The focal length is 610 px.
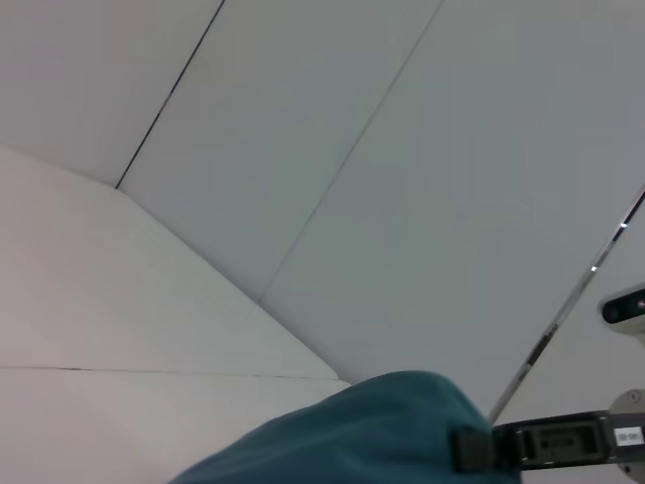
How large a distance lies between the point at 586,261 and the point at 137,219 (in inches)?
26.73

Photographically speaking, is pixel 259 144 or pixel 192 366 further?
pixel 259 144

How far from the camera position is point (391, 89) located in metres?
0.935

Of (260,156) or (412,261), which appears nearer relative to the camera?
(412,261)

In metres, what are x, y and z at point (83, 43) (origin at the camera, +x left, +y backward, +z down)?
(0.363, -0.965, -0.316)

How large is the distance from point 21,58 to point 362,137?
0.514 metres

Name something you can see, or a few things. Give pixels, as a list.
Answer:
- shirt (353, 434)

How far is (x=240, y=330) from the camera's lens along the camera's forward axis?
784mm

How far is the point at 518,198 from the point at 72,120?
2.331 ft

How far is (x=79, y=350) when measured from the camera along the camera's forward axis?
495 millimetres

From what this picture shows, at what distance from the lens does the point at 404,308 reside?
0.861m

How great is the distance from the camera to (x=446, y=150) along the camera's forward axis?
2.870ft

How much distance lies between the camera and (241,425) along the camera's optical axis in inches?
21.12

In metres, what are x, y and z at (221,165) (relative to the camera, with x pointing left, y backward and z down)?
(0.164, -1.061, -0.139)

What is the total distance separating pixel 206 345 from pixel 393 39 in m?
0.560

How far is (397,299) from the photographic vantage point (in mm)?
869

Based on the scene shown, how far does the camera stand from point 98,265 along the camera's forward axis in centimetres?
70.6

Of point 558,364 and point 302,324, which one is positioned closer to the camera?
point 558,364
